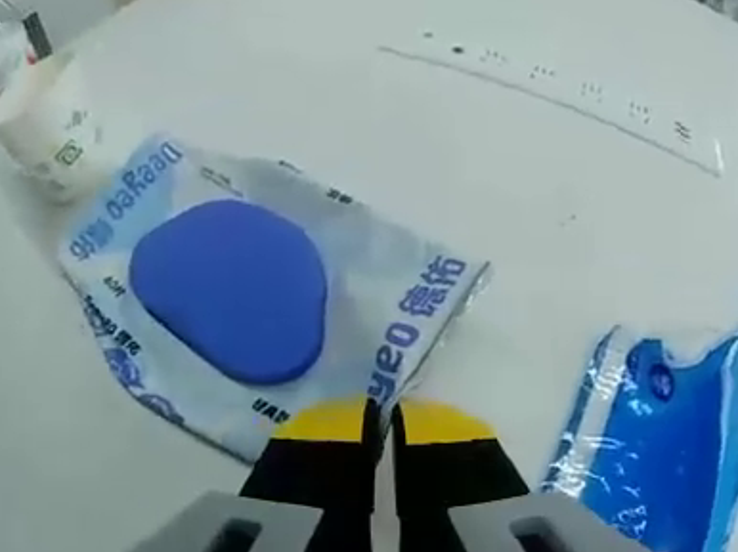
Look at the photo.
Input: How far into the scene is the surface at (x=532, y=423), counting from the camera? A rough figure will do. Spell it out.
Output: Fifteen centimetres.
Input: Has the blue tissue packet at pixel (x=658, y=449) got more than 9 centimetres of space between it and the camera? Write 1 for yes and 0 for no.
Output: 1
Input: Who's farther from the camera here, the wet-wipe pack at pixel (x=266, y=312) or the white power strip at pixel (x=559, y=88)?
Output: The white power strip.
Input: Distance from camera: which is greater, the paper cup at pixel (x=44, y=134) or the round white table at pixel (x=337, y=4)?
Output: The round white table.
Input: Which sits in front relative to the camera, the surface at (x=176, y=413) or the surface at (x=685, y=279)?
Output: The surface at (x=176, y=413).
